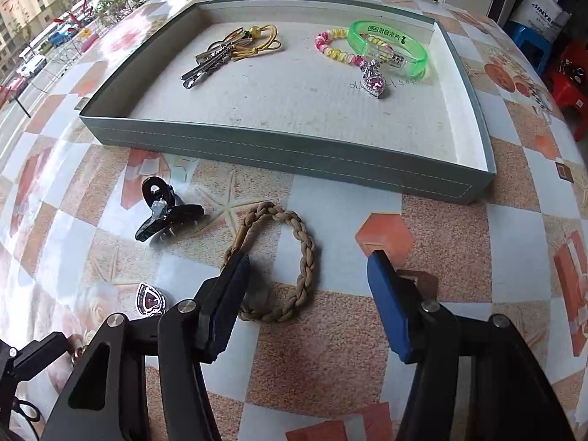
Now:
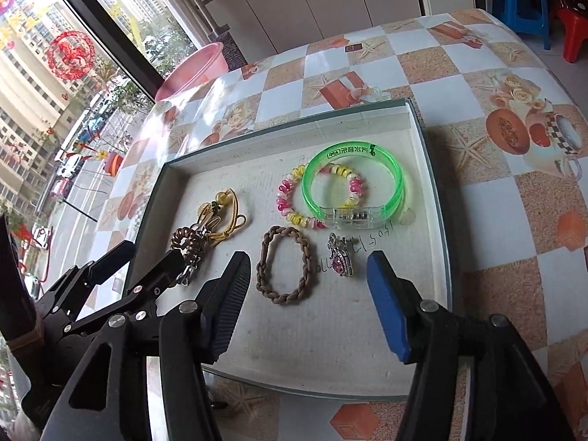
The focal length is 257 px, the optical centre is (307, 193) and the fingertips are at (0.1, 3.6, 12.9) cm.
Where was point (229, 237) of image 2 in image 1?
[257, 55]
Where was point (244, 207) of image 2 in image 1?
[276, 42]
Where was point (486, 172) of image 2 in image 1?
[482, 87]
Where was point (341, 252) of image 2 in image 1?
[378, 76]
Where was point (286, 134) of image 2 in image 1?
[329, 7]
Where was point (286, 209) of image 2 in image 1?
[325, 45]
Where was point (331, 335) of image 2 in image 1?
[363, 133]
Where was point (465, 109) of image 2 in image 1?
[470, 53]
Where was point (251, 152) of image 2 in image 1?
[288, 14]
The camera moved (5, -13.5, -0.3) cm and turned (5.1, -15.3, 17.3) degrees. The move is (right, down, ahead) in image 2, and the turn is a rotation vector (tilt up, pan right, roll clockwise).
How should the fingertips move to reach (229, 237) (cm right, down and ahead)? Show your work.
Match in image 1: (257, 55)
Lens distortion: too large to triangulate
Depth by eye ~ 22.8 cm
Right of the camera ~ -7.2 cm
Down from the camera ~ 4.1 cm
From the fingertips = (right, down, depth) - fingertips = (-7.2, 4.1, 22.8) - (0.1, 3.6, 12.9) = (-7.3, 0.5, 9.9) cm
Between the fingers? no
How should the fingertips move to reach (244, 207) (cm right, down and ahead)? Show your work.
Match in image 1: (276, 42)
Lens distortion: too large to triangulate
Depth by eye ~ 23.9 cm
Right of the camera ~ -6.0 cm
Down from the camera ~ 1.4 cm
From the fingertips = (right, down, depth) - fingertips = (-6.0, 1.4, 23.9) - (0.1, 3.6, 12.9) = (-6.1, -2.2, 11.0) cm
Between the fingers? no
